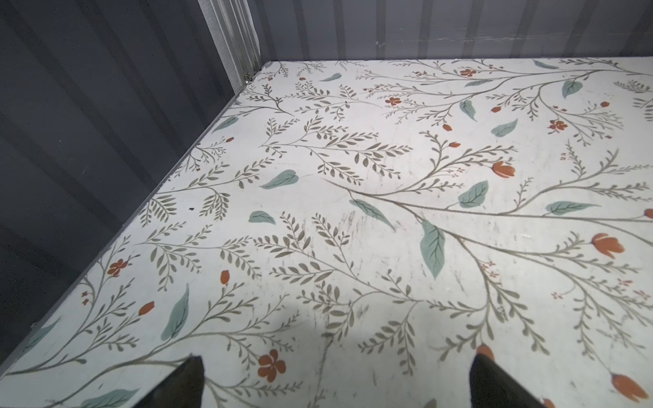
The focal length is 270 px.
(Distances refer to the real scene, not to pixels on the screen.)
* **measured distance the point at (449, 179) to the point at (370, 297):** 10.7 cm.
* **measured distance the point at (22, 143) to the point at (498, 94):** 40.5 cm.
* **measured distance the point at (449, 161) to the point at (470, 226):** 6.2 cm.
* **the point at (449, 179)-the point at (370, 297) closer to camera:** The point at (370, 297).
